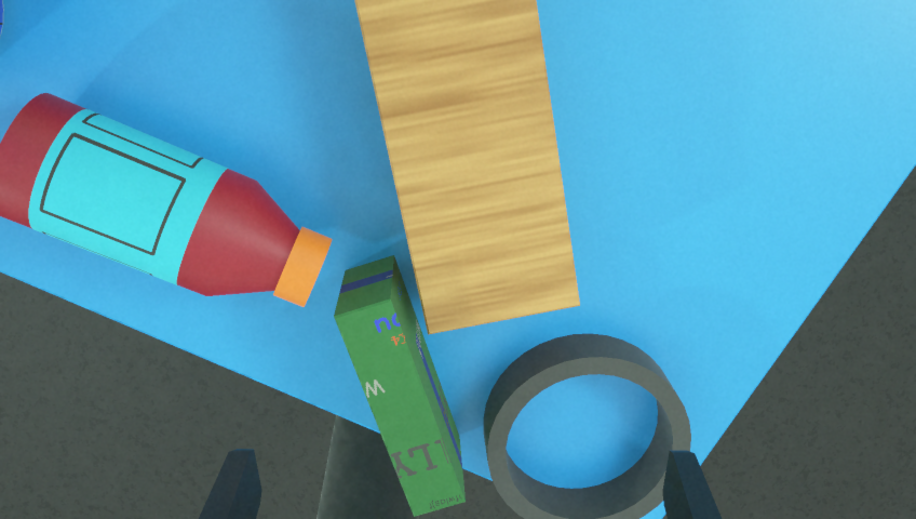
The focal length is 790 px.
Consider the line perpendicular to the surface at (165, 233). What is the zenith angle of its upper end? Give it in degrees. 4
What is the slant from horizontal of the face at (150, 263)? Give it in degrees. 33
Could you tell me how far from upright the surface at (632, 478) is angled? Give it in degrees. 0
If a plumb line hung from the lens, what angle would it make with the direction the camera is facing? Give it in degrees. 20
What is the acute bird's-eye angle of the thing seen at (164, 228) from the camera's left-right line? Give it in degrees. 25
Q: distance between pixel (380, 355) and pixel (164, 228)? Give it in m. 0.09
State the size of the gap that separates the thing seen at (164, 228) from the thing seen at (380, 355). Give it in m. 0.01
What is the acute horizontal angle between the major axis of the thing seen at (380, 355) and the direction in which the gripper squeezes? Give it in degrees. 73
